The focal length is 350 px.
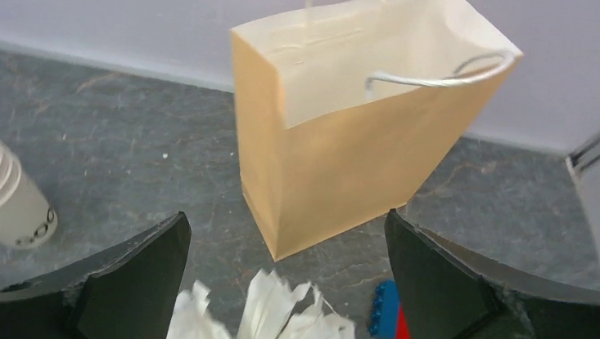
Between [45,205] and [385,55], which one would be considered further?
[45,205]

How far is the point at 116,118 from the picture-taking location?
55.3 centimetres

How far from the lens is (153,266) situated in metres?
0.108

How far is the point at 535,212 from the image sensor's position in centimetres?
53.4

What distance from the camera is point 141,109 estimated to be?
0.568 meters

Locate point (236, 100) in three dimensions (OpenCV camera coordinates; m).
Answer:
(-0.059, -0.065, 0.331)

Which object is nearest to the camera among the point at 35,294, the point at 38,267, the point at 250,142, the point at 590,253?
the point at 35,294

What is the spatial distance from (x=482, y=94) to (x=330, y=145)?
0.152 meters

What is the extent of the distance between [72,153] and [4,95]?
178mm

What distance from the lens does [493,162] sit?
1.899 feet

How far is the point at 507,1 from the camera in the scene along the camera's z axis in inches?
17.47

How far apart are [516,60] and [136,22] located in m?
0.529

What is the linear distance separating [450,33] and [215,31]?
0.351 metres

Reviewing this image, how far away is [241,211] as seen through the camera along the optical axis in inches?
19.13

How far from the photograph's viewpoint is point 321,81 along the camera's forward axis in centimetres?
35.4

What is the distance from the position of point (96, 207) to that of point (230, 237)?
18.7 centimetres

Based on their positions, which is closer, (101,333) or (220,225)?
(101,333)

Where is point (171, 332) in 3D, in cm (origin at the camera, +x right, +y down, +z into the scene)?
(-7.4, 9.4, 19.7)

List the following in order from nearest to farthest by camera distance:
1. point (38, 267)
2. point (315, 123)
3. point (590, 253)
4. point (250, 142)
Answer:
point (315, 123), point (250, 142), point (38, 267), point (590, 253)

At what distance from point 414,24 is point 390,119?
0.146 m

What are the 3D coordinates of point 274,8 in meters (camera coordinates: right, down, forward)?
(-0.036, -0.226, 0.501)

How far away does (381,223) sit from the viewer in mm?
496
